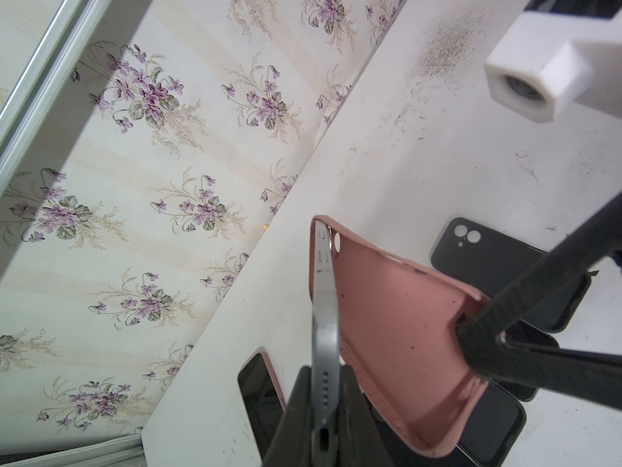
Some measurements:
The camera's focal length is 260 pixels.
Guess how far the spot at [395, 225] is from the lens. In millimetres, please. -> 408 mm.
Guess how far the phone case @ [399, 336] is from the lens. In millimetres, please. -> 112 mm.
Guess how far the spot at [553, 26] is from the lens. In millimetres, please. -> 85 mm.
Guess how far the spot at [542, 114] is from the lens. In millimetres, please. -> 105 mm.
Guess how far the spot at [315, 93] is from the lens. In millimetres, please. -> 573 mm.
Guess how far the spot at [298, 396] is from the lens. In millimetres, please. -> 77 mm.
